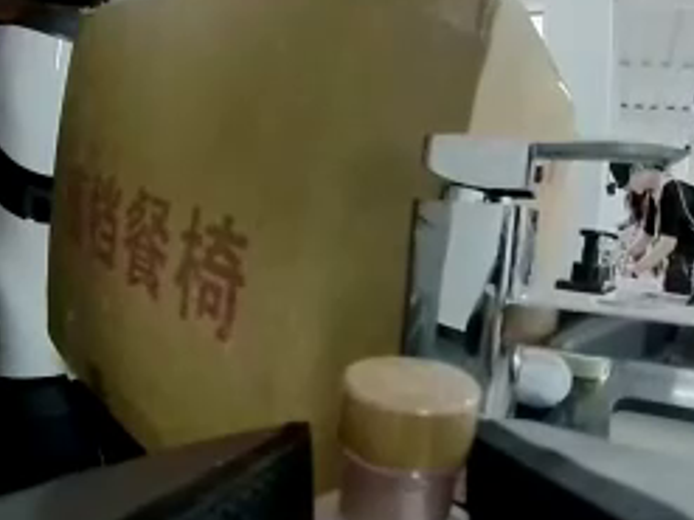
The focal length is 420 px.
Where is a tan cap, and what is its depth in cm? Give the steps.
Pixel: (408, 411)
Edge pixels: (344, 409), (476, 419)
Size in the image = sqrt((476 - 344)**2 + (419 - 409)**2) = 132 px
True size ~ 2.9 cm
Depth = focal length * true size / size in the image = 420 * 2.9 / 132 = 9.2 cm
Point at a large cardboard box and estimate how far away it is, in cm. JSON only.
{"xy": [240, 147], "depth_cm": 28.4}
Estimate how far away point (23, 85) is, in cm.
67.6
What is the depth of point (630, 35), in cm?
359.4
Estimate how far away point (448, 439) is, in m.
0.086
